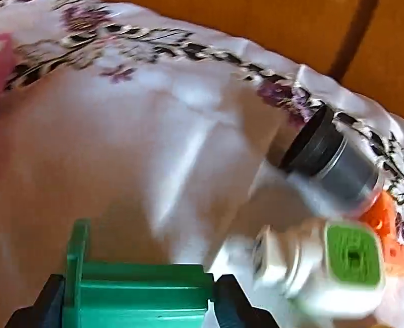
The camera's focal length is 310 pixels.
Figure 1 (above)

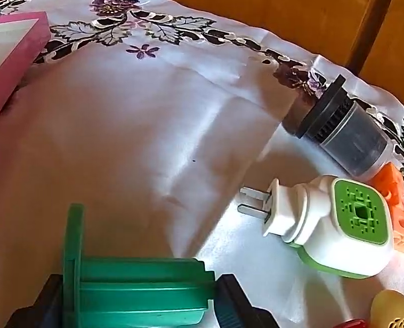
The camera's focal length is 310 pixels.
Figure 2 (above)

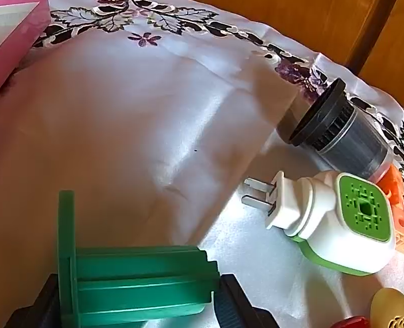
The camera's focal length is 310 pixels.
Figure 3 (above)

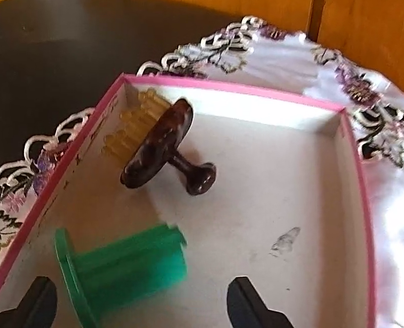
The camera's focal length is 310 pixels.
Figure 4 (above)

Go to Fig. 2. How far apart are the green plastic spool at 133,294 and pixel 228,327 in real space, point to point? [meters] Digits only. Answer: 0.036
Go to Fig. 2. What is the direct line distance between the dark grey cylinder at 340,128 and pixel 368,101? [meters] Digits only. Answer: 0.149
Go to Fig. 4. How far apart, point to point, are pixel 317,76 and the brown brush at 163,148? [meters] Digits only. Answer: 0.227
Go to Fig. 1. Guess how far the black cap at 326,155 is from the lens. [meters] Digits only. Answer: 0.180
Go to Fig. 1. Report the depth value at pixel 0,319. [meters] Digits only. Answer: 0.110
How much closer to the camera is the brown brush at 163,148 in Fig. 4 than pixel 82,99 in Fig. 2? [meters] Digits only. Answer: 0.040
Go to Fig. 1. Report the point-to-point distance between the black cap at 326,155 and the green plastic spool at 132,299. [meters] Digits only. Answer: 0.137
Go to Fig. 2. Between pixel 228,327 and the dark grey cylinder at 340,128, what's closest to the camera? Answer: pixel 228,327
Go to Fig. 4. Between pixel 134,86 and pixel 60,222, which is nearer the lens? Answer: pixel 60,222
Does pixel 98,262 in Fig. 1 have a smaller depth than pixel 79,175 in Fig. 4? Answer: Yes.
